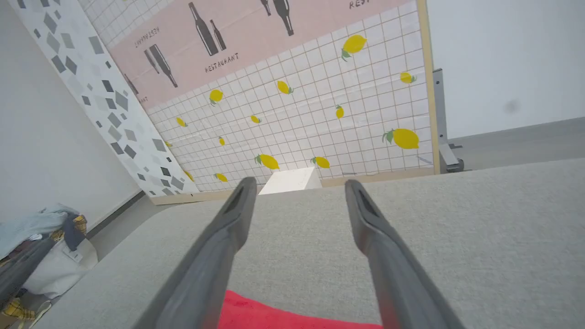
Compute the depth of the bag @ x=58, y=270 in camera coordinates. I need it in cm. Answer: 124 centimetres
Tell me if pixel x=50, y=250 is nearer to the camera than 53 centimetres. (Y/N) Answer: N
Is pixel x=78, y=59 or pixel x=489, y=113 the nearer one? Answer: pixel x=489, y=113
